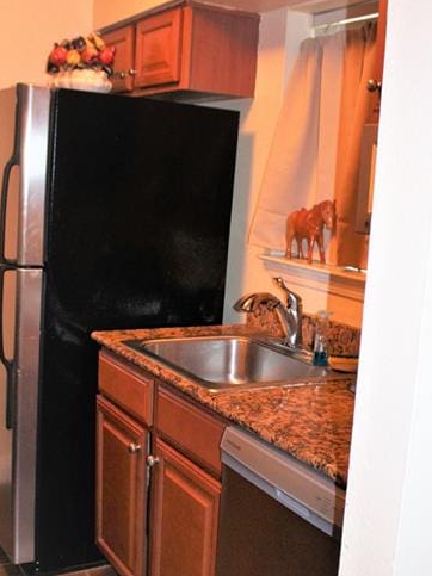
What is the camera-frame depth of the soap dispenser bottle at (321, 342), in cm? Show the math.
Opposite edges: (320, 311), (320, 366)
True size parallel to the image plane: about 17.6 cm
Apparent size = 366 - 311 = 55 px
Focal length: about 770 px
Depth = focal length * true size / apparent size = 770 * 17.6 / 55 = 246.4 cm
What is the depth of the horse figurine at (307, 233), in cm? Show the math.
Opposite edges: (322, 201), (322, 263)
True size parallel to the image plane: about 21.4 cm
Apparent size = 263 - 201 = 62 px
Depth = focal length * true size / apparent size = 770 * 21.4 / 62 = 265.8 cm
